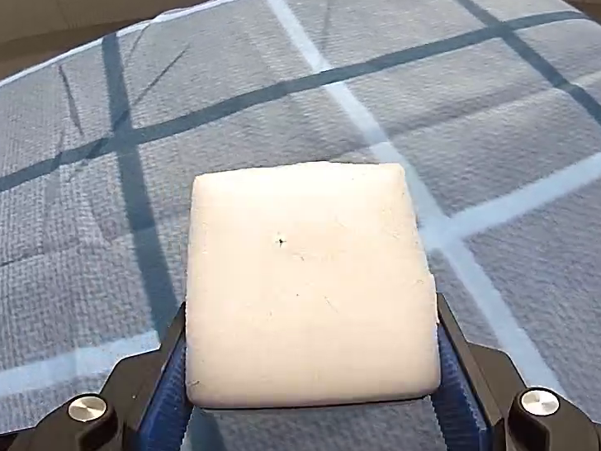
From where the picture was taken, the white foam block is about 4.2 inches away.
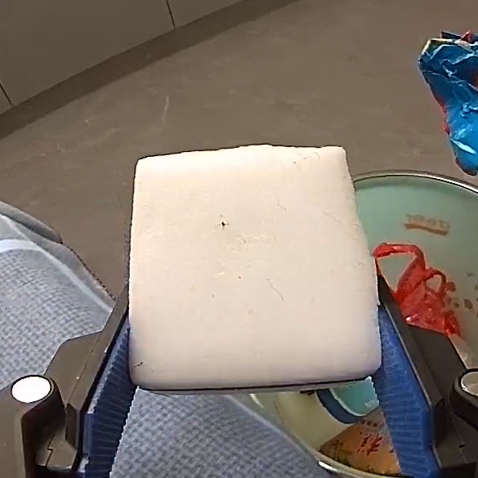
From where the picture was taken, the white foam block is about 4.1 inches away.
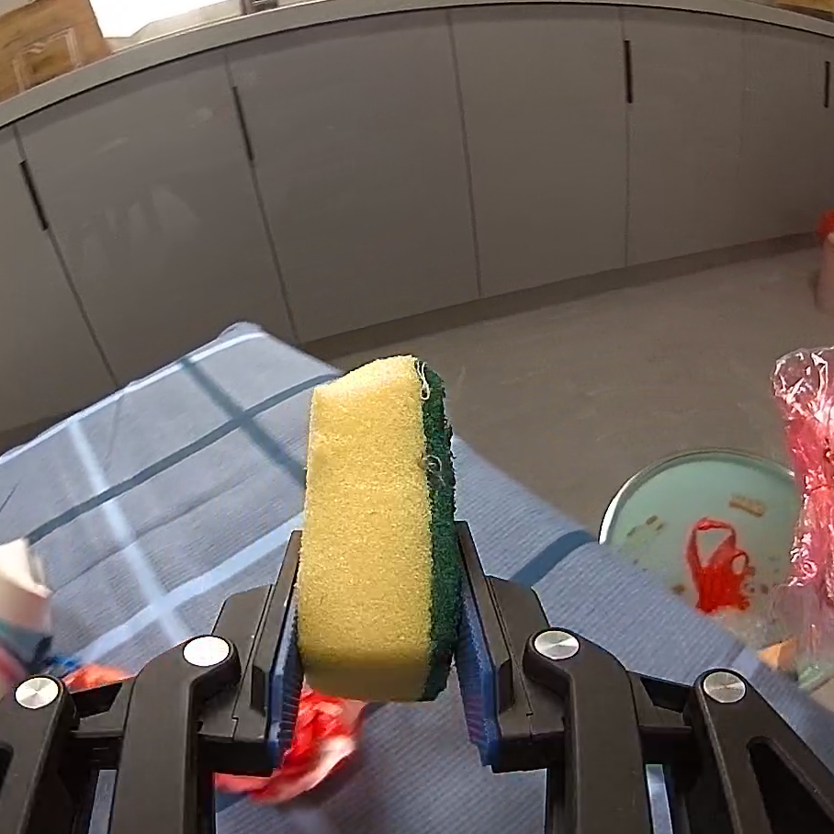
From where the picture was taken, the yellow sponge is about 3.8 inches away.
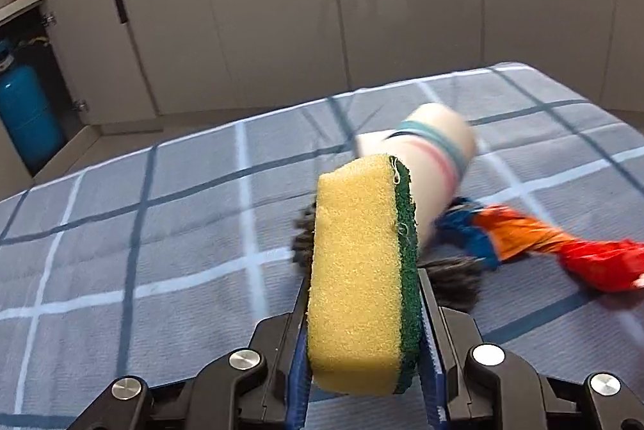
From where the picture was taken, the yellow sponge is about 3.8 inches away.
